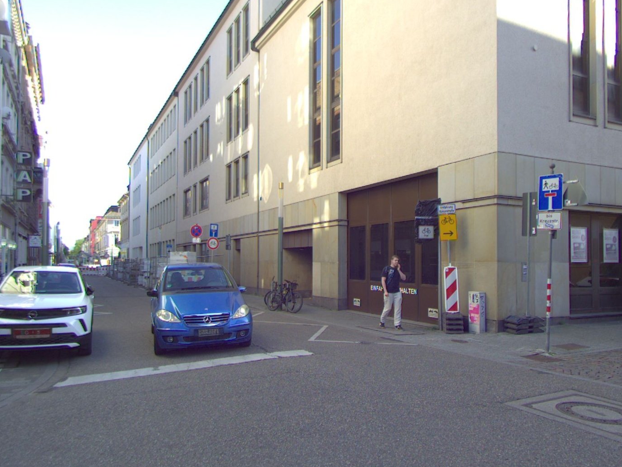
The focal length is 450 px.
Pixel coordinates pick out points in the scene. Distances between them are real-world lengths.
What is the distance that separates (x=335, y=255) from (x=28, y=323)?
35.5ft

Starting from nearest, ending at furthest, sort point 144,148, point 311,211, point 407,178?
point 407,178 → point 311,211 → point 144,148

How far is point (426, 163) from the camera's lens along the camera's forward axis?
12340mm

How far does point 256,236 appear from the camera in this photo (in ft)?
74.3

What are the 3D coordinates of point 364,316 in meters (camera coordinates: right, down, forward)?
(1.56, 2.35, 13.12)

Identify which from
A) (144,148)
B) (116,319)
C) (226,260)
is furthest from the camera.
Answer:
(144,148)

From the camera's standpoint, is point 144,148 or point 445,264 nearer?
point 445,264

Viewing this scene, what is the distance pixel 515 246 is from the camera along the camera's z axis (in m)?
10.7

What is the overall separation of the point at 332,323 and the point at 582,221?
282 inches

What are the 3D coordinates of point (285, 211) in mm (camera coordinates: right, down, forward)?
(-1134, -933, 19782)

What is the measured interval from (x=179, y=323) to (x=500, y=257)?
23.9 feet

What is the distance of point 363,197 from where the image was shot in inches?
610

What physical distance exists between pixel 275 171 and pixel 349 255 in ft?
19.9

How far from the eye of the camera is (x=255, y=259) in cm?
2274

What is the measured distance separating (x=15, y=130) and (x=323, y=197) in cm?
1996

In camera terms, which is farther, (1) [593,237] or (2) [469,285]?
(1) [593,237]

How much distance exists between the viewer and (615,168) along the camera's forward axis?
12410 millimetres

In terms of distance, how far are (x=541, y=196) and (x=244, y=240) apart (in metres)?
17.6

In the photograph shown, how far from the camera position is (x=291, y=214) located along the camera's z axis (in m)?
19.2

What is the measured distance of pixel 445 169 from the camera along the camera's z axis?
11453 millimetres

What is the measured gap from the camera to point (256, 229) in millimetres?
22688

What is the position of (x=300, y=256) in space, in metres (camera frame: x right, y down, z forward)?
(-0.53, 1.03, 20.91)
